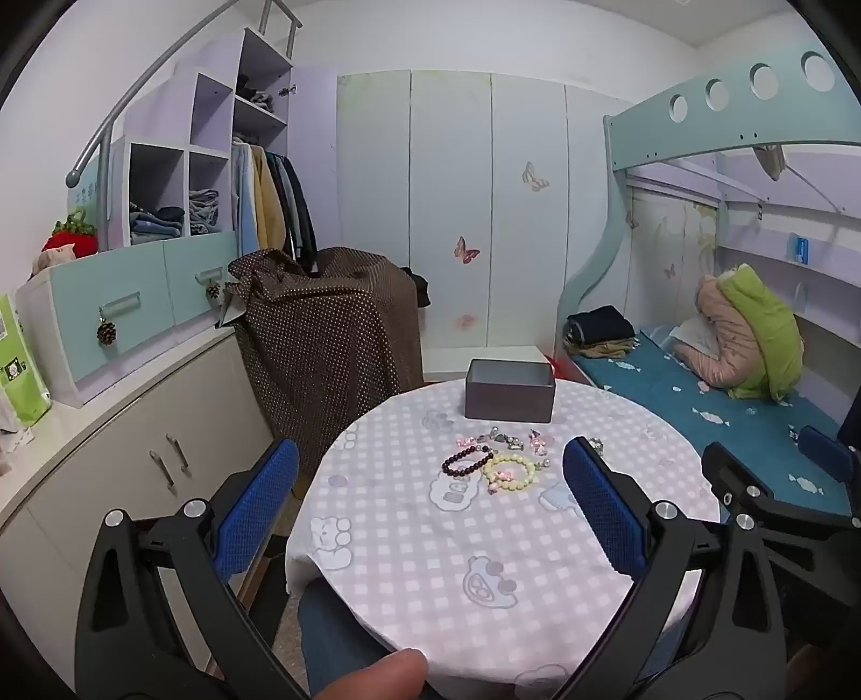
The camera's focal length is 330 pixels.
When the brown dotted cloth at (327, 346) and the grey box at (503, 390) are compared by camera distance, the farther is the brown dotted cloth.
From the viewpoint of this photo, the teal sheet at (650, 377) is 118.8 cm away.
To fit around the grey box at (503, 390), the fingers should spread 13.9 cm.
